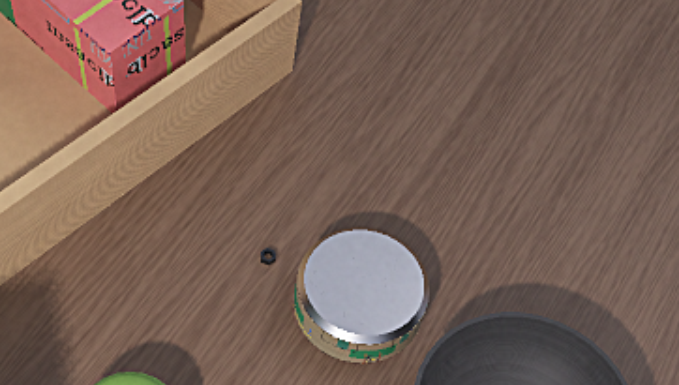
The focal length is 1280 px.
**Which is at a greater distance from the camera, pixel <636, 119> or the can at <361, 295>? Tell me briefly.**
That's pixel <636, 119>.

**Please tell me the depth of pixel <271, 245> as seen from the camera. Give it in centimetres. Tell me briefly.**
The camera is 86 centimetres from pixel <271, 245>.

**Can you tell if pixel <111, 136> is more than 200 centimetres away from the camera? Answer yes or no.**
No

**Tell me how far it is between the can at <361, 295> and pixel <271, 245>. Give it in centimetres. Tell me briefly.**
Estimated: 9 centimetres.

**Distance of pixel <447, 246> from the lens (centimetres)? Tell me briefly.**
I'd say 88 centimetres.

